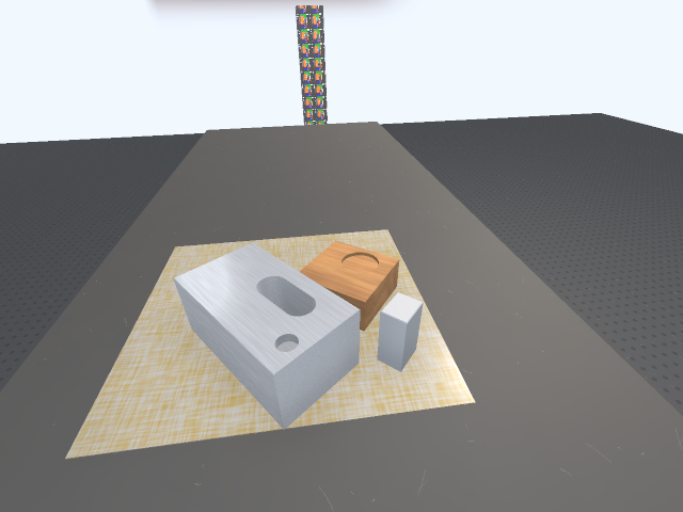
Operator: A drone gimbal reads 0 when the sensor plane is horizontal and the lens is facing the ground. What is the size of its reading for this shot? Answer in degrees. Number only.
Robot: 56
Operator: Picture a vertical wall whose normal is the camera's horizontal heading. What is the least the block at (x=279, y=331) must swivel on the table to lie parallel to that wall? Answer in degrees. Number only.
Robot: 44
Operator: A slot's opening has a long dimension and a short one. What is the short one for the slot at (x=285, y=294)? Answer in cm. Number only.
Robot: 2.8
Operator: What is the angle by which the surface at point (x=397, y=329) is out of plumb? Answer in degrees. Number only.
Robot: 0
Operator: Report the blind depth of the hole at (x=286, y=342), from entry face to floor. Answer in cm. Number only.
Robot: 0.8
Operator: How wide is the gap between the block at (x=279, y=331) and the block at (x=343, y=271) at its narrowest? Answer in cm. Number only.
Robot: 1.4
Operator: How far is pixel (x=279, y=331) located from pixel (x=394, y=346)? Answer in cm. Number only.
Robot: 10.2
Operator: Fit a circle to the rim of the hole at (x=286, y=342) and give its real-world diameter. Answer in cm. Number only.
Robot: 1.8
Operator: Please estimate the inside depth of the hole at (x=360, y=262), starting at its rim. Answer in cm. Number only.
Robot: 0.4
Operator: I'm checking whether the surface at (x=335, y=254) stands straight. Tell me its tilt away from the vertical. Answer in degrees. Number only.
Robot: 90
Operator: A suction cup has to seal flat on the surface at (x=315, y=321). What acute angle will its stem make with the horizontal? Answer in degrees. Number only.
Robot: 90
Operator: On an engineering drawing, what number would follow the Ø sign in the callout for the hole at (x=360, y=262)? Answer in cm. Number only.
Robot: 4.3
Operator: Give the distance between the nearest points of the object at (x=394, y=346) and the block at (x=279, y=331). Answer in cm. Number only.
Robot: 1.7
